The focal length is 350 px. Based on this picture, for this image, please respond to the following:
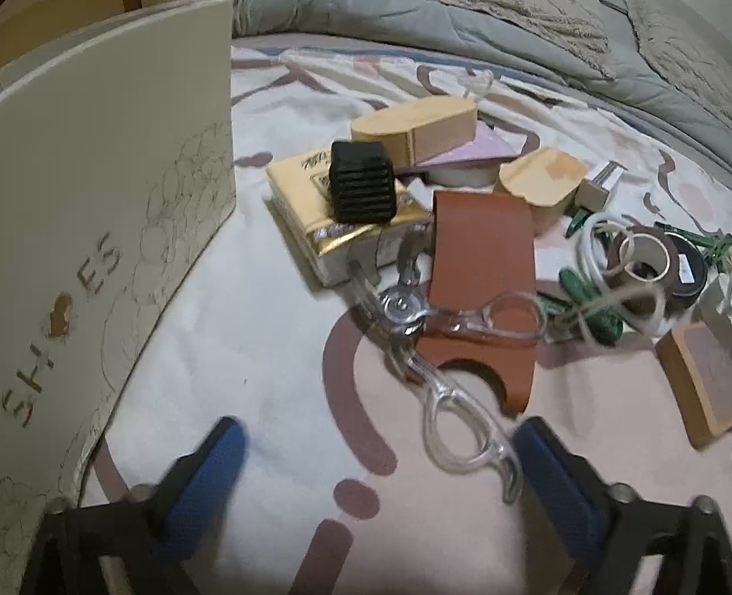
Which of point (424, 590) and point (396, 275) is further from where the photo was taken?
point (396, 275)

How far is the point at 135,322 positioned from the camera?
0.365ft

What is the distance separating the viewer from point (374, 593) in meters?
0.072

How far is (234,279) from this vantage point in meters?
0.145

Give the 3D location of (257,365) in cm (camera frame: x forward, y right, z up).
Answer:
(12.0, -4.0, -2.4)

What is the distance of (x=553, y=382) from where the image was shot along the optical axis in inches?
4.58

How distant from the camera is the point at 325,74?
10.51 inches

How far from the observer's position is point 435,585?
7.4 centimetres

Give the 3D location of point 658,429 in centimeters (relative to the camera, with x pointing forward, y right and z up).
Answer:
(10.1, 12.8, -5.5)

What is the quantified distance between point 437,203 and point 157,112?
0.121 meters

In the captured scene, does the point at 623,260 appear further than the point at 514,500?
Yes

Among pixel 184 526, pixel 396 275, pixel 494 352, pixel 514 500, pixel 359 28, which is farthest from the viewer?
pixel 359 28

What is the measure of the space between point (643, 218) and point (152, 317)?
308 mm

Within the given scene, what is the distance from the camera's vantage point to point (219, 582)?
7.1cm

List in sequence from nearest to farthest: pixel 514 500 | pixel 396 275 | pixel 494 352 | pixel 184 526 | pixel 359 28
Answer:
pixel 184 526
pixel 514 500
pixel 494 352
pixel 396 275
pixel 359 28

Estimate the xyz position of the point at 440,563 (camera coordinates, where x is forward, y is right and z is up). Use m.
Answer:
(0.078, 0.022, -0.078)

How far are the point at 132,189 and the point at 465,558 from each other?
156 millimetres

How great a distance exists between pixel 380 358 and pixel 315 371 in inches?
0.95

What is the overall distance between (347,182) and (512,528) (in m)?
0.136

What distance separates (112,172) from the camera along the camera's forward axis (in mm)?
77

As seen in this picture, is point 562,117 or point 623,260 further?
point 562,117

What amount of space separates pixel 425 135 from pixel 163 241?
0.144m

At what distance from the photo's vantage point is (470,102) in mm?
195
